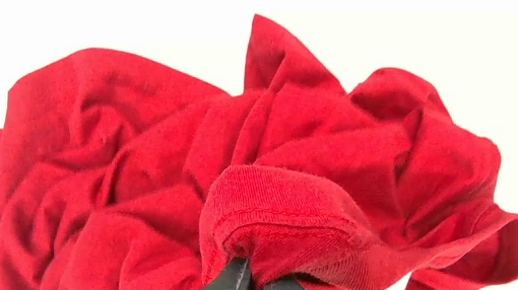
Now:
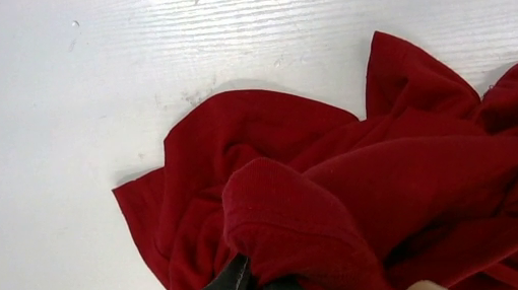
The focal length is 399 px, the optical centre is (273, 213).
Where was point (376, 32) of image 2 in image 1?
[256, 15]
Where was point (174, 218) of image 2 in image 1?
[7, 185]
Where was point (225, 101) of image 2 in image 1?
[92, 58]
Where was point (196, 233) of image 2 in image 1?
[35, 206]
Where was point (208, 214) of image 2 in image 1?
[54, 183]
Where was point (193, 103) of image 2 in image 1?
[53, 58]
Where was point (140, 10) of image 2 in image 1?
out of view
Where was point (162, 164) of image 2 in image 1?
[2, 123]
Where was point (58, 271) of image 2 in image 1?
out of view
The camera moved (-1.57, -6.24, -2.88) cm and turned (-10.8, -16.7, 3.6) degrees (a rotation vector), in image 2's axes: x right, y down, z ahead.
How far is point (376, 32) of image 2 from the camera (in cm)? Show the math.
Same point in image 1: (256, 15)
Lens distortion: small
Corrected for the turn = (256, 15) rotated by (10.8, 16.7, -3.6) degrees = (363, -100)
Disparity in y = -100 - 32 = -132 px
Pixels from centre = -100 - 213 = -313 px
Depth = (focal length * move down - pixels from centre * move ahead) / disparity = (399 * (-6.24) - (-313) * (-2.88)) / (-132) = (-2489.76 - 901.44) / (-132) = -3391.2 / (-132) = 25.7 cm
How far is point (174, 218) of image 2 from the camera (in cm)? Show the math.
Same point in image 1: (7, 185)
Lens distortion: small
Corrected for the turn = (7, 185) rotated by (10.8, 16.7, -3.6) degrees = (144, 128)
Disparity in y = 128 - 218 = -90 px
Pixels from centre = 128 - 213 = -85 px
Depth = (focal length * move down - pixels from centre * move ahead) / disparity = (399 * (-6.24) - (-85) * (-2.88)) / (-90) = (-2489.76 - 244.8) / (-90) = -2734.56 / (-90) = 30.4 cm
